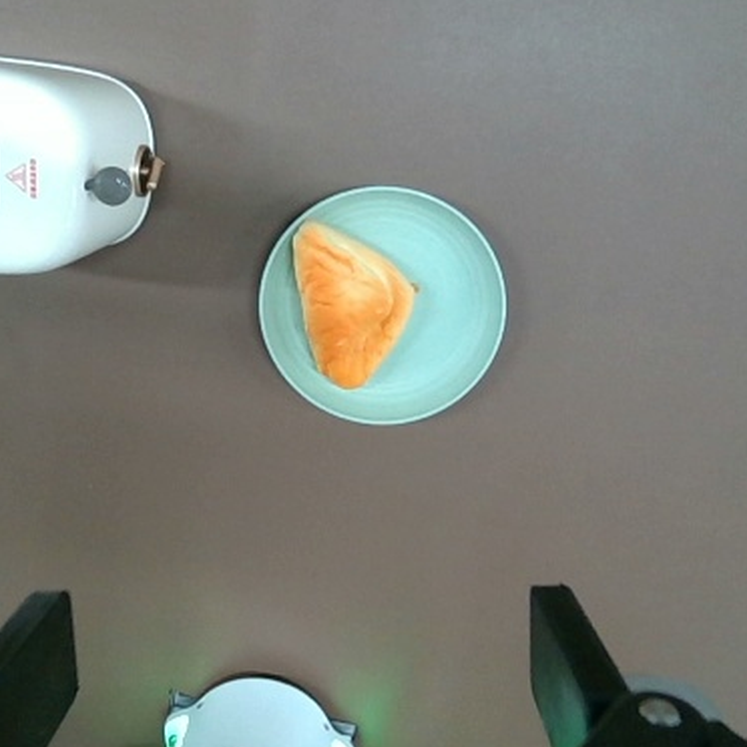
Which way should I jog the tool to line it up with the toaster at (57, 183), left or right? Left, judging by the image.
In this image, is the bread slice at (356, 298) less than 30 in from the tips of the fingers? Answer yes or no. yes
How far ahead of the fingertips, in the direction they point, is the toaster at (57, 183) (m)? 0.330 m along the approach axis.
